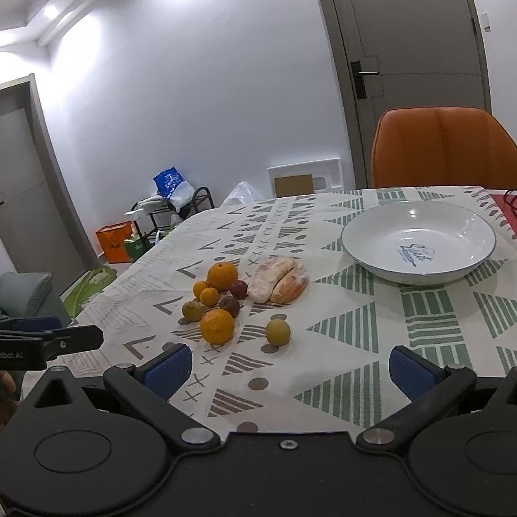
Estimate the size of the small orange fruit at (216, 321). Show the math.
True span ≈ 3.8 cm
Edges: (214, 308), (220, 344)
Span in pixels = √((220 − 214)² + (344 − 308)²) = 36 px
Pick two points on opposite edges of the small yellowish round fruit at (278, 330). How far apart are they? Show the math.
True span ≈ 2.6 cm
Edges: (278, 319), (278, 345)
Span in pixels = 345 − 319 = 26 px
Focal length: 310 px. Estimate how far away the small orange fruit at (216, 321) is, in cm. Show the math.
Distance from the camera = focal length × true span ÷ span in pixels = 310 × 3.8 ÷ 36 = 32.7 cm
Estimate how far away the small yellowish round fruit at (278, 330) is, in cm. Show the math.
Distance from the camera = focal length × true span ÷ span in pixels = 310 × 2.6 ÷ 26 = 31.0 cm
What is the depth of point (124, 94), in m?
1.748
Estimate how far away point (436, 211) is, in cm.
42.2
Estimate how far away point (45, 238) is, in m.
2.066
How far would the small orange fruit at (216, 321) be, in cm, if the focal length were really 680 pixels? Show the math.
Distance from the camera = focal length × true span ÷ span in pixels = 680 × 3.8 ÷ 36 = 71.8 cm
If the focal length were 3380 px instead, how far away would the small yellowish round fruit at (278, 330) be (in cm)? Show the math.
Distance from the camera = focal length × true span ÷ span in pixels = 3380 × 2.6 ÷ 26 = 338.0 cm
